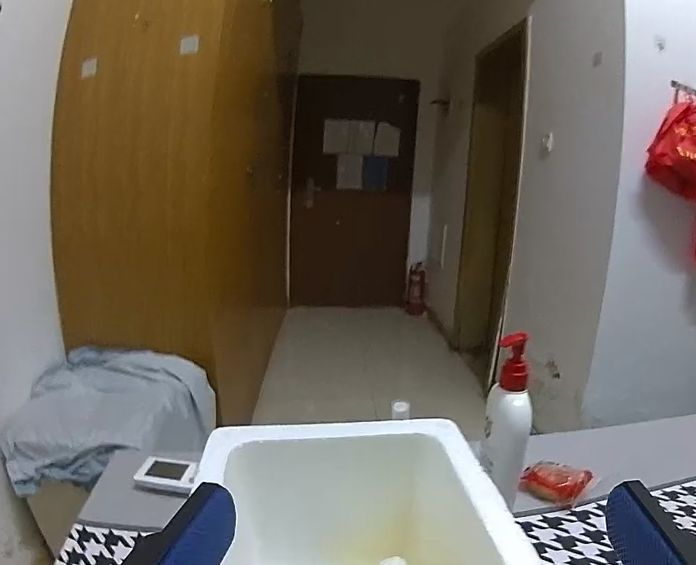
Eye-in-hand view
Tell me the distance from the viewpoint to the surface at (447, 114).
[A] 3.34 m
[B] 5.32 m
A
Measure the straight-line distance from the houndstooth cloth at (569, 546) to the surface at (179, 205).
[A] 1.93 m
[B] 1.31 m
B
Assess if the houndstooth cloth at (569, 546) is at a larger distance from the camera than the surface at (115, 367).
[A] Yes
[B] No
B
Work out how far the surface at (287, 443) is from the camera's viewpoint.
[A] 0.56 m
[B] 0.20 m
[C] 0.28 m
[D] 0.40 m
C
